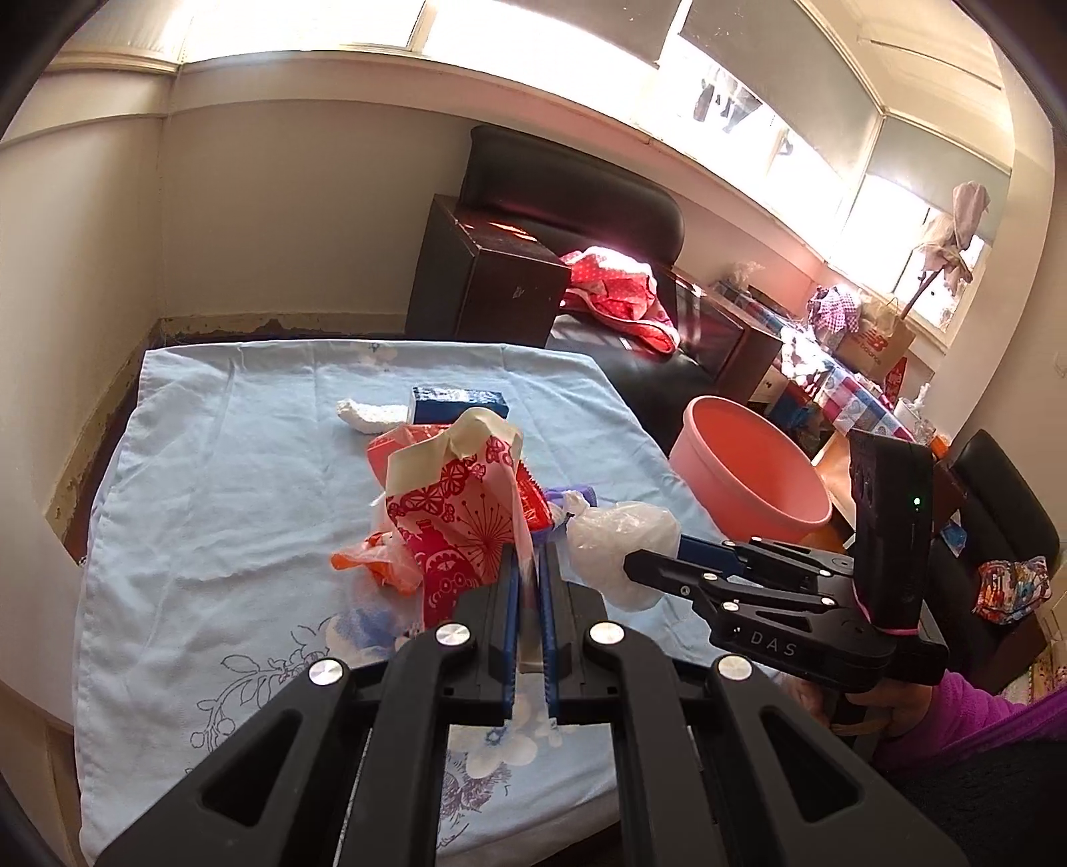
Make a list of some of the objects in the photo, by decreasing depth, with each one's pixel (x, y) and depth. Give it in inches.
- black leather chair: [569, 199], 42.7 in
- red polka dot cloth: [618, 290], 41.5 in
- pink plastic basin: [750, 477], 21.0 in
- crumpled white tissue: [364, 418], 12.2 in
- blue box: [430, 405], 11.4 in

